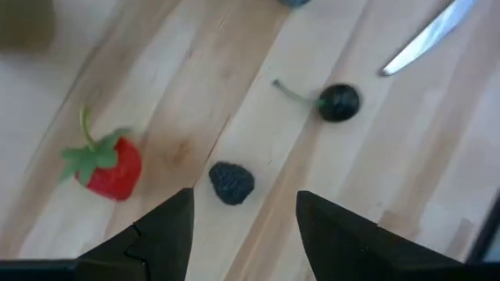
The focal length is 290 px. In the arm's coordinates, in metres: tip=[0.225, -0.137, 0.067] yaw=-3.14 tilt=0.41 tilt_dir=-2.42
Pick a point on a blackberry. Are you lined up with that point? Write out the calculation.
Blackberry: at (231, 181)
Spot straight below the gripper: (203, 175)
Error right in the picture: about 0.014 m
Error up in the picture: about -0.003 m
Picture right, in the arm's axes = (cos(yaw), sin(yaw)) = (cos(-3.14), sin(-3.14)) = (-1.000, -0.002)
Picture up, in the arm's axes = (-sin(yaw), cos(yaw)) = (0.002, -1.000)
Move = error right * picture right + error up * picture up = 0.014 * (-1.000, -0.002) + (-0.003) * (0.002, -1.000) = (-0.014, 0.003) m
New position = tip + move = (0.225, -0.137) + (-0.014, 0.003) = (0.211, -0.134) m
Distance to move = sqrt((-0.014)^2 + 0.003^2) = 0.014 m
Lined up (within 0.02 m)? 0.014 < 0.02, so yes
